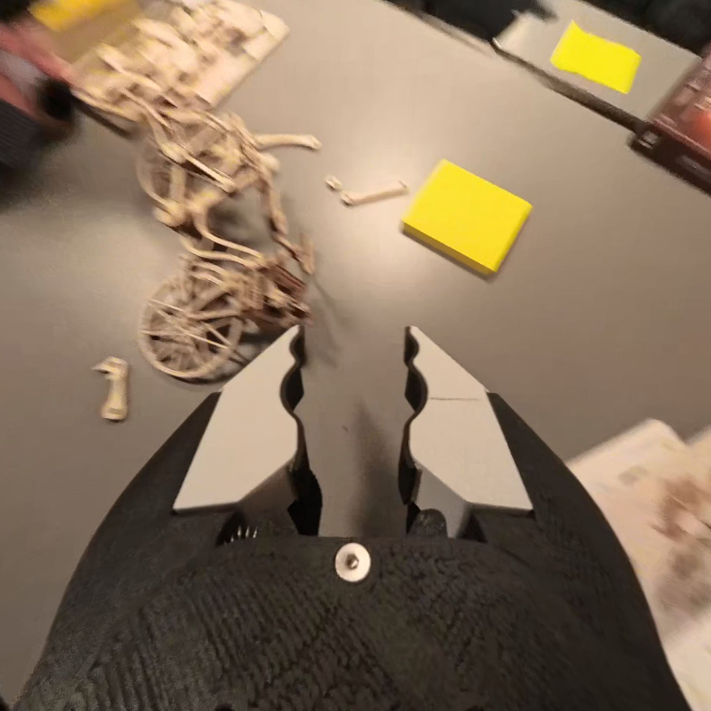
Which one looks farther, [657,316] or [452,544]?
[657,316]

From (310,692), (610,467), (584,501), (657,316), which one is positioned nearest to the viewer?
(310,692)

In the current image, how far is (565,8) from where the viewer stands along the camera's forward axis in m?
0.351

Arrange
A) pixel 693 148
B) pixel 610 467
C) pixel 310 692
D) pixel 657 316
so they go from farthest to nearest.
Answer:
pixel 693 148 > pixel 657 316 > pixel 610 467 > pixel 310 692

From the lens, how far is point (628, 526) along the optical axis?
0.146 meters

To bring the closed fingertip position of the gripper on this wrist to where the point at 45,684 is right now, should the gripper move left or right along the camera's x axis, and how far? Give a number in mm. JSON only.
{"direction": "left", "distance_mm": 42}

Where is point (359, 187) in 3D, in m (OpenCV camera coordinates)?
(0.003, -0.138, 0.245)

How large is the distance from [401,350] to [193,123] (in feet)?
0.701

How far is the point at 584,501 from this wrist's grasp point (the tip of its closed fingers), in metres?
0.112

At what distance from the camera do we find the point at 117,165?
0.238 m

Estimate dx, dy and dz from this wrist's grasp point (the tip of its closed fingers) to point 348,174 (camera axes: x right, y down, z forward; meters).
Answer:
(-0.005, -0.137, 0.096)

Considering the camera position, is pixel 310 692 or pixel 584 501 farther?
pixel 584 501

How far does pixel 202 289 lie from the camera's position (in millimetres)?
196

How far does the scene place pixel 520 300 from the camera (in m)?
0.219

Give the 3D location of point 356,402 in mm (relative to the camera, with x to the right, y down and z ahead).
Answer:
(1, 30, 188)

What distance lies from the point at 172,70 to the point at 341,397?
325 mm

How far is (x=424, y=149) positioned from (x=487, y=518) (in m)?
0.297

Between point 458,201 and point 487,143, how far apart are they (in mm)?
86

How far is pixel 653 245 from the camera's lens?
242 millimetres

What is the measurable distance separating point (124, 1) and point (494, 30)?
41.0cm

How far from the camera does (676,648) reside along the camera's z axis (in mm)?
148

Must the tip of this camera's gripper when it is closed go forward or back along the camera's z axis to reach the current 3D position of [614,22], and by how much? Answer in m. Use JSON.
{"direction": "forward", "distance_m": 0.195}

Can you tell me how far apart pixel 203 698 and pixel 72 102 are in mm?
375

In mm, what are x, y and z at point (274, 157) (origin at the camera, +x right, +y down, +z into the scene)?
(-68, -167, 251)

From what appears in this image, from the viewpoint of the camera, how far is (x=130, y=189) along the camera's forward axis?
0.759 ft

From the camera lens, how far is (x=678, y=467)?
0.154 m

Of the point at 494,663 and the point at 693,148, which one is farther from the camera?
the point at 693,148
